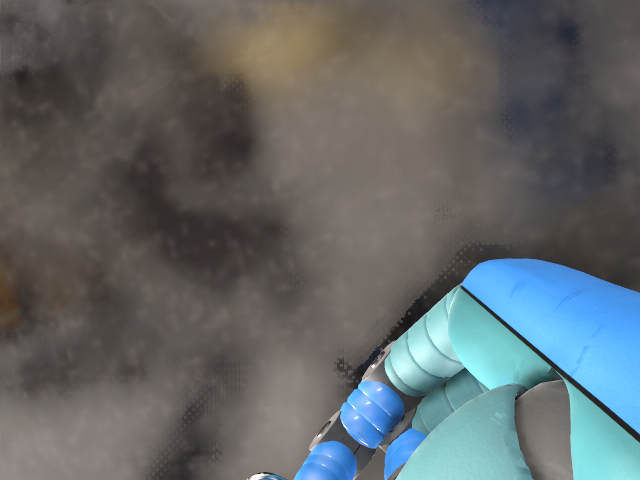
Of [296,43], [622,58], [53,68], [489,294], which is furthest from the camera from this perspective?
[53,68]

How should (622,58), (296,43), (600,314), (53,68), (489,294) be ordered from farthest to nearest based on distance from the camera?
(53,68) > (296,43) > (622,58) > (489,294) > (600,314)

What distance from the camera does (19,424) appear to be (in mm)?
226

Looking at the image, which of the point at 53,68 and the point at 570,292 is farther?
the point at 53,68

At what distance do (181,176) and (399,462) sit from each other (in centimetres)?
12.5

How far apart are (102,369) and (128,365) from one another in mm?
11

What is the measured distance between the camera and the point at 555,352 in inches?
3.37

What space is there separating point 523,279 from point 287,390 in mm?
115

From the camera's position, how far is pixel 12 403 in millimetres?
226

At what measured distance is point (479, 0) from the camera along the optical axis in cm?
18.3

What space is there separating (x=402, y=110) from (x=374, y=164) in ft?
0.066

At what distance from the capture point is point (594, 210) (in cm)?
17.8

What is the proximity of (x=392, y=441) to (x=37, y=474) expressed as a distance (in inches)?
6.07

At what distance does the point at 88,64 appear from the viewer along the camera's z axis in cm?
21.4

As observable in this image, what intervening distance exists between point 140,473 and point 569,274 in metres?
0.178

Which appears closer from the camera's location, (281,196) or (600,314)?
(600,314)

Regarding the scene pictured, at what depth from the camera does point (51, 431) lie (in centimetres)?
22.3

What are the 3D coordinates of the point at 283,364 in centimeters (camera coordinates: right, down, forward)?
(-1.3, 4.4, 20.2)

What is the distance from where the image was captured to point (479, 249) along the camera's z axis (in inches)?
7.33

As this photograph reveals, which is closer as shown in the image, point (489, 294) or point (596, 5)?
point (489, 294)

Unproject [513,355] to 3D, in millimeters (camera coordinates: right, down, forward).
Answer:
(33, 20, 96)

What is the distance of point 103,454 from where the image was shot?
8.60 inches

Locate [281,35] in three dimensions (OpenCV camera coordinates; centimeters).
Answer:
(-1.3, -7.2, 19.8)
